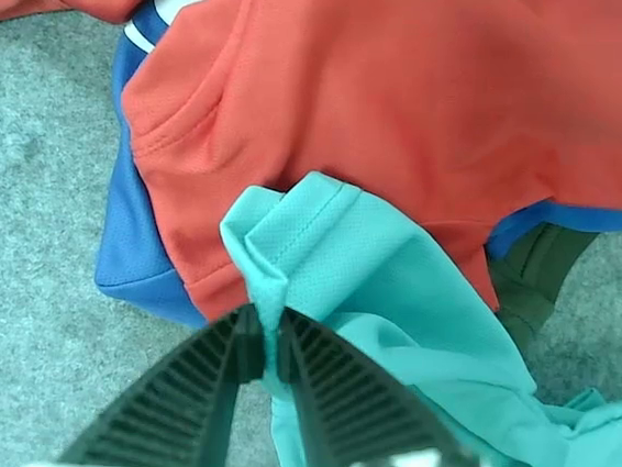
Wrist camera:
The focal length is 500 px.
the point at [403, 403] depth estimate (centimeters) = 9.3
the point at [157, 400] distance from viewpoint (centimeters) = 9.3
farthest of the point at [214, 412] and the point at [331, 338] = point at [331, 338]
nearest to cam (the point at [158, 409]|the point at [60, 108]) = point at [158, 409]
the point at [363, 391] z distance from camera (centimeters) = 9.7
